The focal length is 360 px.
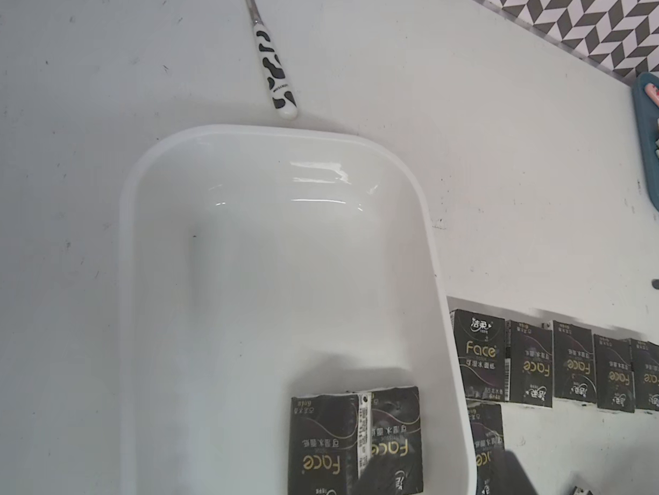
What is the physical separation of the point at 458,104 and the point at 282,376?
1.001 feet

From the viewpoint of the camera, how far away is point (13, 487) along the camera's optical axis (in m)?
0.224

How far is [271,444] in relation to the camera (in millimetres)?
246

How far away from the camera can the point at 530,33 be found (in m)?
0.436

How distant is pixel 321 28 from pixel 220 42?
0.310 feet

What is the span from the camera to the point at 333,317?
276mm

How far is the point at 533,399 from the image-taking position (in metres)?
0.267

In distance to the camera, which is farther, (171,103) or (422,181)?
(422,181)

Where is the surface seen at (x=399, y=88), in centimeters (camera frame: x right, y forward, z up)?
(7.3, 35.7, 15.0)

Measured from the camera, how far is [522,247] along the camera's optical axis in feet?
1.100

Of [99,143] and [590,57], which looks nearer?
[99,143]

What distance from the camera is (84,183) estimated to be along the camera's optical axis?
0.271 metres

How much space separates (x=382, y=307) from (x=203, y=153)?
157 mm

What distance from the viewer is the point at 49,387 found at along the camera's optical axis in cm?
23.7

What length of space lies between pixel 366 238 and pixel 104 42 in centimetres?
22.8

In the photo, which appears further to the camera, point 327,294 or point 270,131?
point 327,294

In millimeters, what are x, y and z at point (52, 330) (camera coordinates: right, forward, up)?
(-150, 245, -44)
